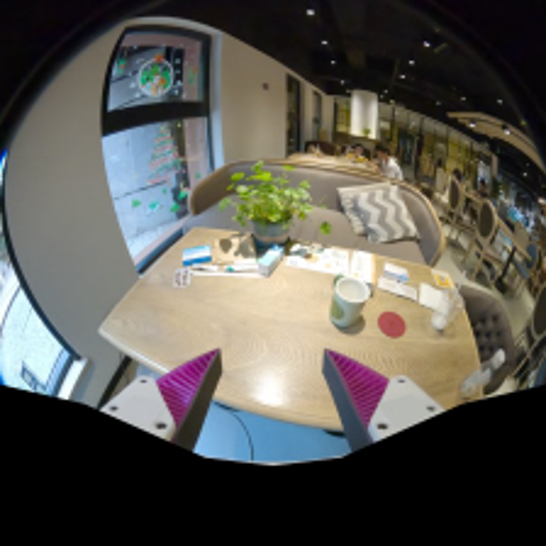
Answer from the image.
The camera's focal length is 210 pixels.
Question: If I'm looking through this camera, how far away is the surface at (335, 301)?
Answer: 48 cm.

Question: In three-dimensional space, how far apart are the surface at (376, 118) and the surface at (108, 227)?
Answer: 542 cm.

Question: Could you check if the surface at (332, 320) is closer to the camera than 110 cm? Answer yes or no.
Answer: Yes.

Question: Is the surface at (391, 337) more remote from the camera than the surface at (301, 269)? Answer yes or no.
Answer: No.

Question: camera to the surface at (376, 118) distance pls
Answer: 352 cm.

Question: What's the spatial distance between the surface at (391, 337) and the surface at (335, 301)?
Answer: 19 cm.

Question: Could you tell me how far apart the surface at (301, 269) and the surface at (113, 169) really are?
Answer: 120 cm.

